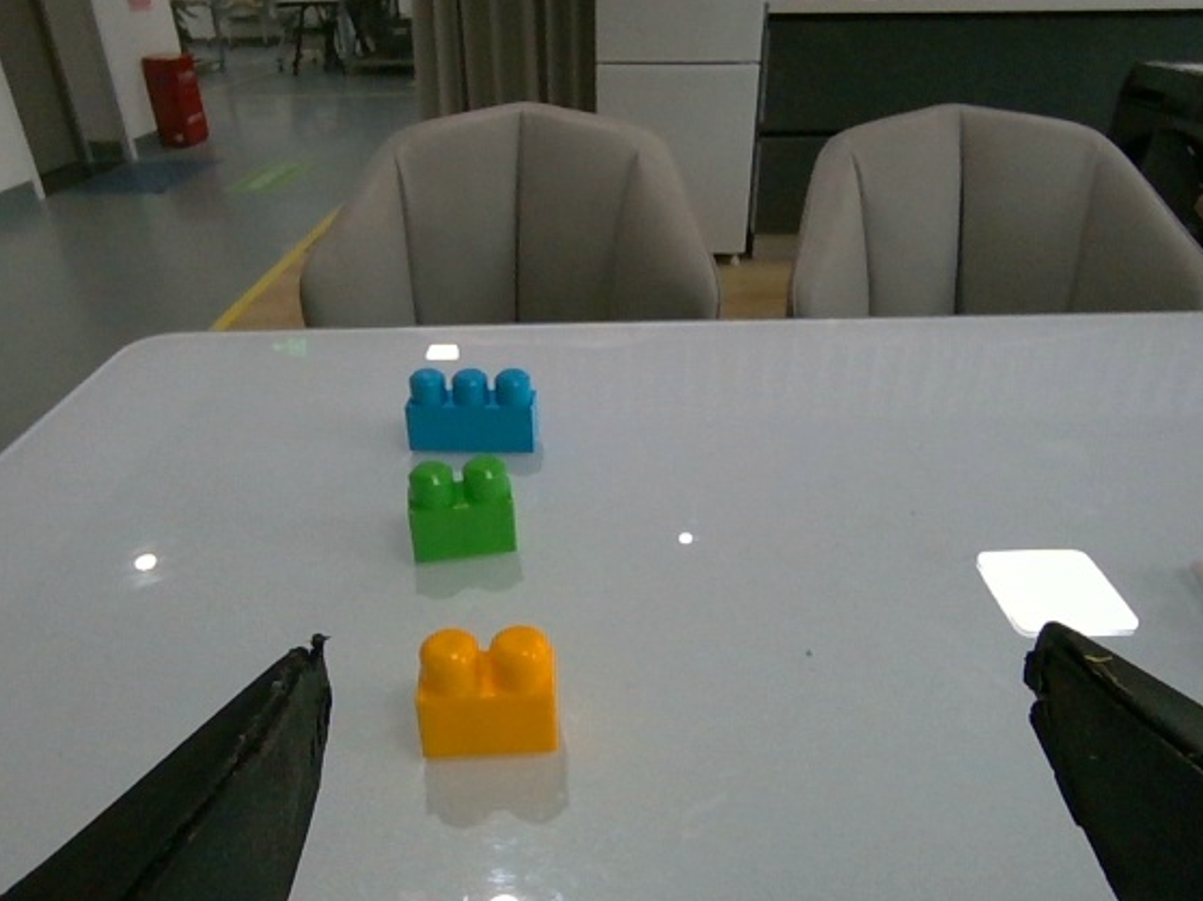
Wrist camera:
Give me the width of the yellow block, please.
Width-wise, the yellow block comes in at 6.2 cm.
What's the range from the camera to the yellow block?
The distance from the camera to the yellow block is 38.0 cm.
